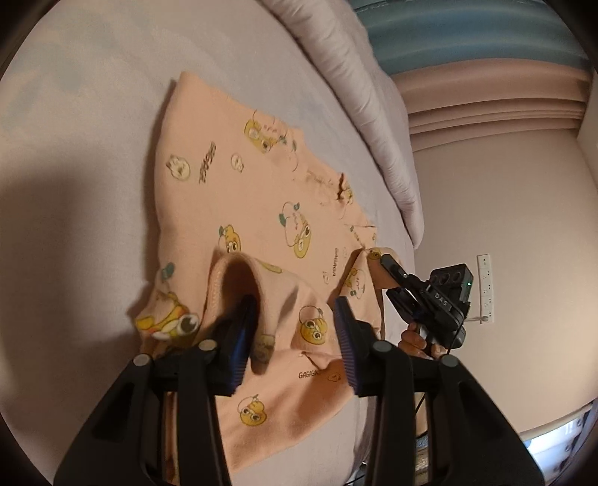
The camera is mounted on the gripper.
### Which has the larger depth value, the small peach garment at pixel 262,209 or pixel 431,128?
pixel 431,128

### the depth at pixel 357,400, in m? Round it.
0.27 meters

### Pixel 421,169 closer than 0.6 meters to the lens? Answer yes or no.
no

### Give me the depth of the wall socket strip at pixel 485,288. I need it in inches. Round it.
40 inches

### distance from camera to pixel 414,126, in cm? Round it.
125 centimeters

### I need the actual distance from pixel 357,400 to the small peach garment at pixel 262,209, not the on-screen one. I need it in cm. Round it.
29 centimeters

